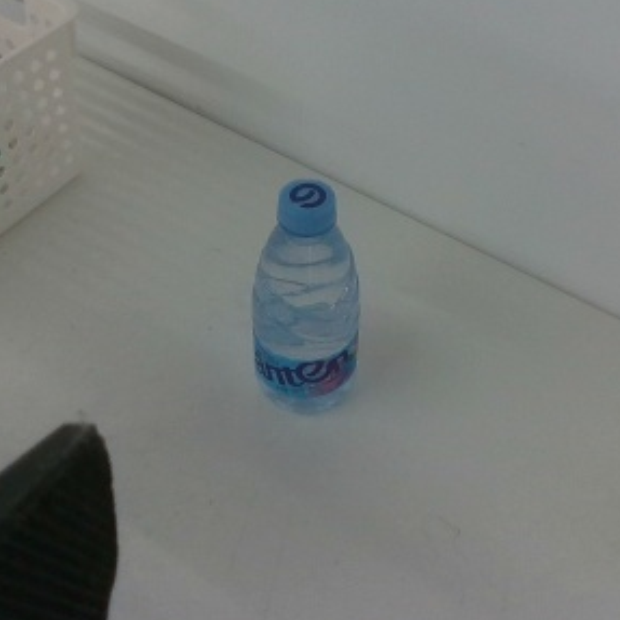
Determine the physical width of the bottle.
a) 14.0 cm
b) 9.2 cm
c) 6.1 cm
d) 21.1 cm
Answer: c
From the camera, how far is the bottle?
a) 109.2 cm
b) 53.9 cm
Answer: b
